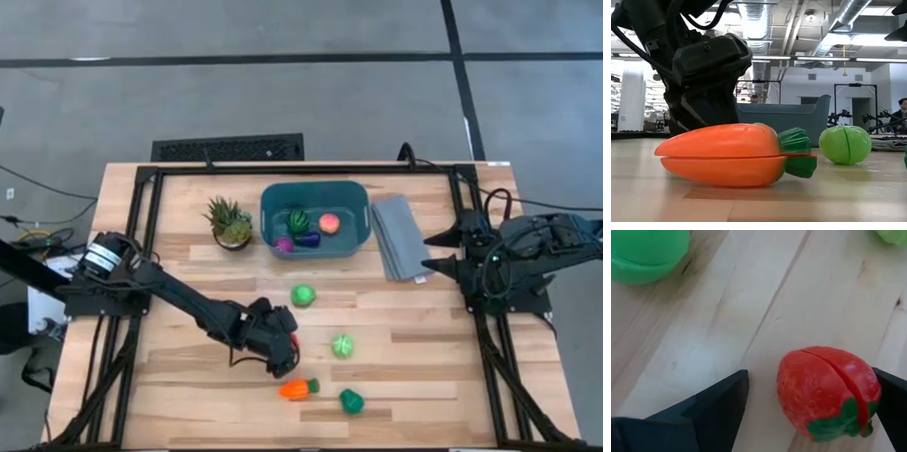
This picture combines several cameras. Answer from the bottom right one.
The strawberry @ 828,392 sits 0.032 m from the gripper's fingertips.
